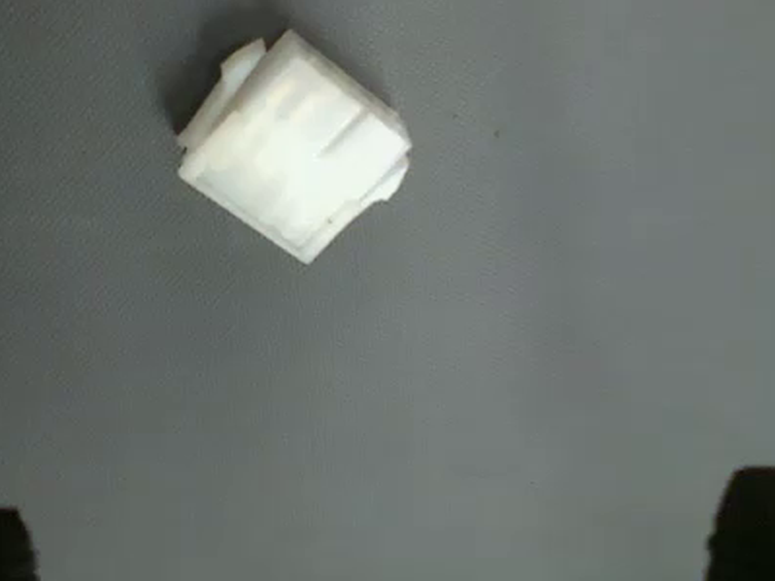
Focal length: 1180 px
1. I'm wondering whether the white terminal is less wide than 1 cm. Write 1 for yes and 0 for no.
0
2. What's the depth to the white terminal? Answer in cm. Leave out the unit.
16.7
